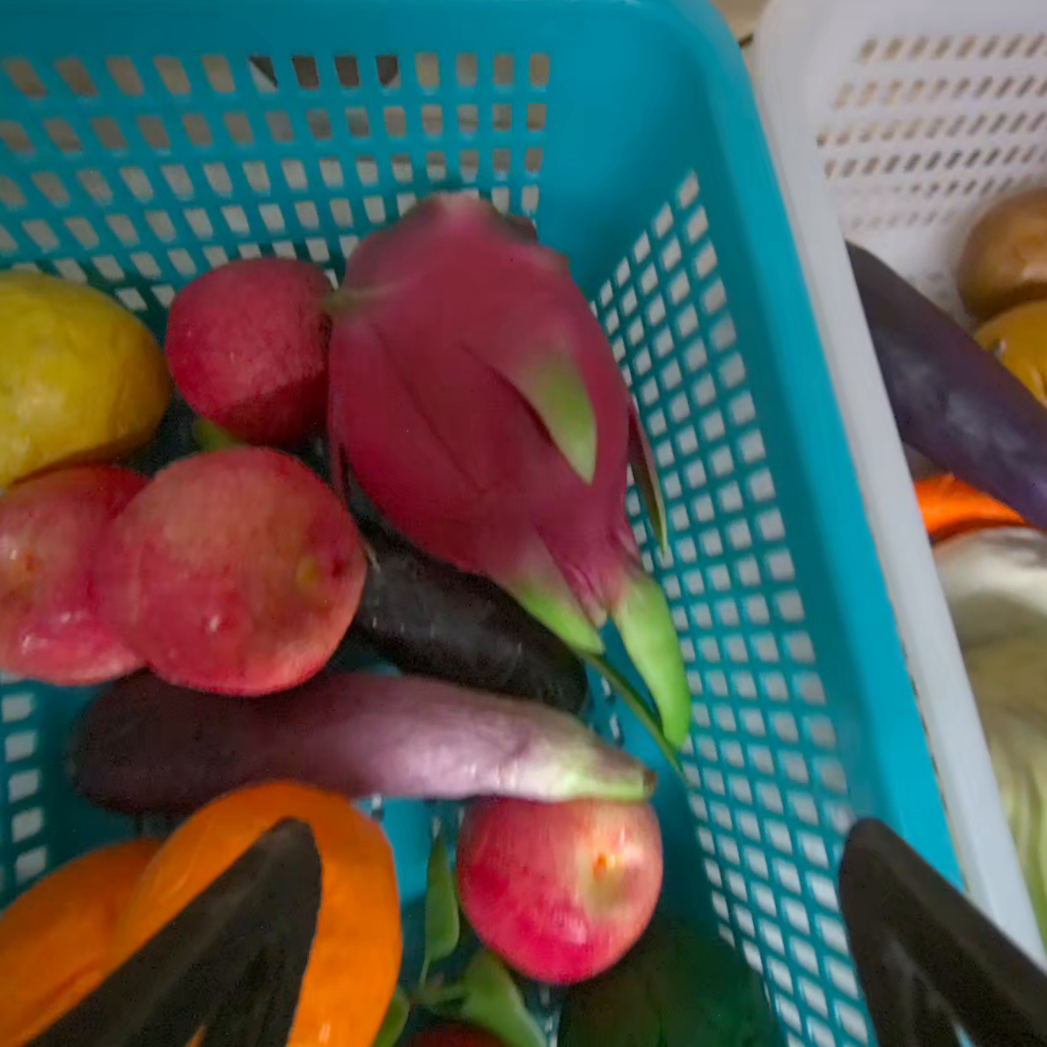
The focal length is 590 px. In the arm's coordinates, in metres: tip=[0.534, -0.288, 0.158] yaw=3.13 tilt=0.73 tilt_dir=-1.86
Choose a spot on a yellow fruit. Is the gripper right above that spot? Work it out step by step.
Yellow fruit: at (32, 376)
Where the gripper would land: (513, 777)
Offset right in the picture ≈ -0.132 m
Offset up in the picture ≈ 0.099 m
Picture right, in the arm's axes = (cos(yaw), sin(yaw)) = (cos(3.13), sin(3.13)) = (-1.000, 0.012)
Picture up, in the arm's axes = (-sin(yaw), cos(yaw)) = (-0.012, -1.000)
Move = offset right × picture right + offset up × picture up = -0.132 × (-1.000, 0.012) + 0.099 × (-0.012, -1.000) = (0.131, -0.101) m
Target = tip + move = (0.534, -0.288) + (0.131, -0.101) = (0.665, -0.389) m
Distance to move = √(0.131² + (-0.101)²) = 0.165 m
Lined up (within 0.02 m)? 0.165 ≥ 0.02, so no
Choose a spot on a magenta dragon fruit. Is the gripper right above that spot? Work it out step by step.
Magenta dragon fruit: at (470, 384)
Where the gripper would land: (513, 777)
Offset right in the picture ≈ -0.018 m
Offset up in the picture ≈ 0.094 m
Picture right, in the arm's axes = (cos(yaw), sin(yaw)) = (cos(3.13), sin(3.13)) = (-1.000, 0.012)
Picture up, in the arm's axes = (-sin(yaw), cos(yaw)) = (-0.012, -1.000)
Move = offset right × picture right + offset up × picture up = -0.018 × (-1.000, 0.012) + 0.094 × (-0.012, -1.000) = (0.017, -0.094) m
Target = tip + move = (0.534, -0.288) + (0.017, -0.094) = (0.551, -0.382) m
Distance to move = √(0.017² + (-0.094)²) = 0.096 m
Lined up (within 0.02 m)? 0.096 ≥ 0.02, so no
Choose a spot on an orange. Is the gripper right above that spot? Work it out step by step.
Orange: at (42, 941)
Where the gripper would land: (513, 777)
Offset right in the picture ≈ -0.106 m
Offset up in the picture ≈ -0.028 m
Picture right, in the arm's axes = (cos(yaw), sin(yaw)) = (cos(3.13), sin(3.13)) = (-1.000, 0.012)
Picture up, in the arm's axes = (-sin(yaw), cos(yaw)) = (-0.012, -1.000)
Move = offset right × picture right + offset up × picture up = -0.106 × (-1.000, 0.012) + (-0.028) × (-0.012, -1.000) = (0.106, 0.027) m
Target = tip + move = (0.534, -0.288) + (0.106, 0.027) = (0.640, -0.261) m
Distance to move = √(0.106² + 0.027²) = 0.109 m
Lined up (within 0.02 m)? 0.109 ≥ 0.02, so no
